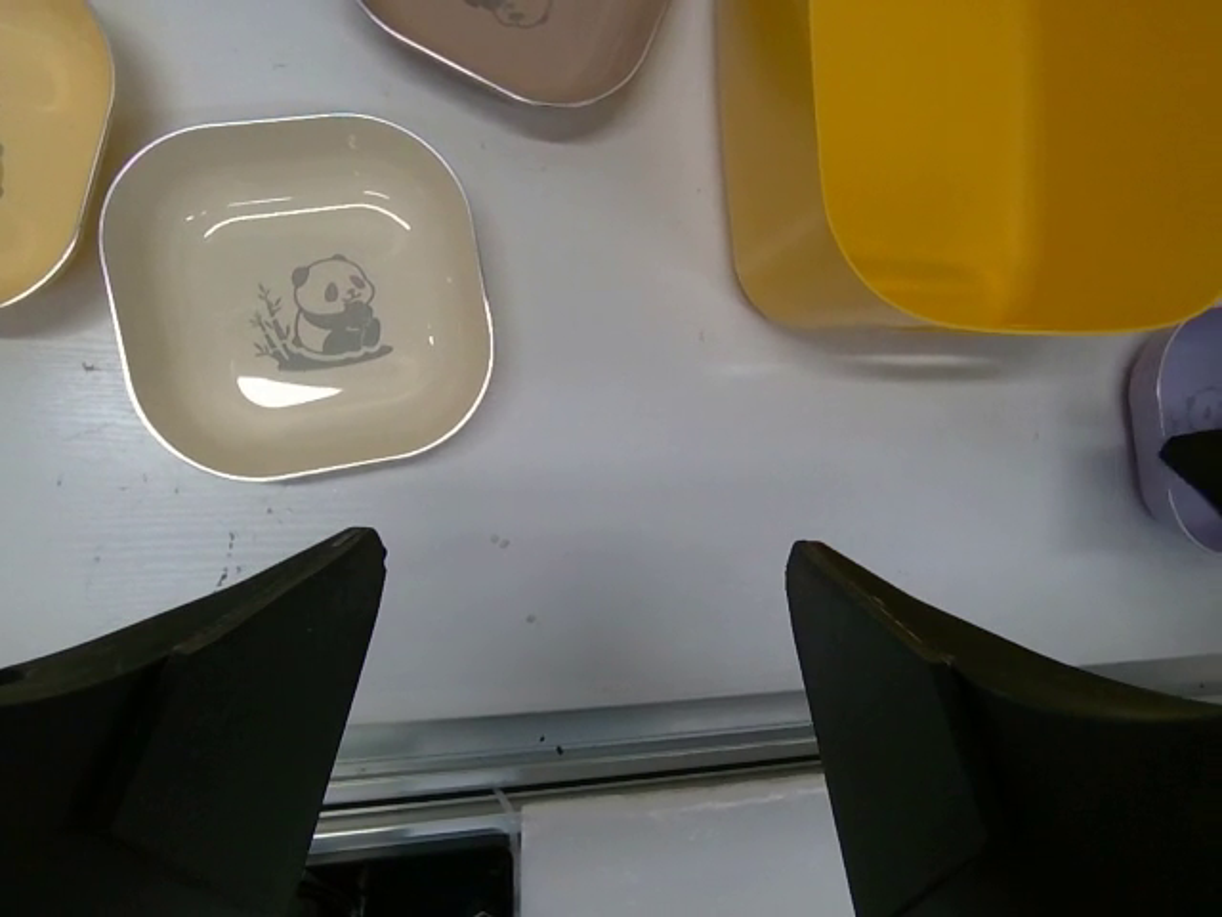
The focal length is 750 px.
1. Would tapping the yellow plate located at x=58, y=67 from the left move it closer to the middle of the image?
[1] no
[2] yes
2
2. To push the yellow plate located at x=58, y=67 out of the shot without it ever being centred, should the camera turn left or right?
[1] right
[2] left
1
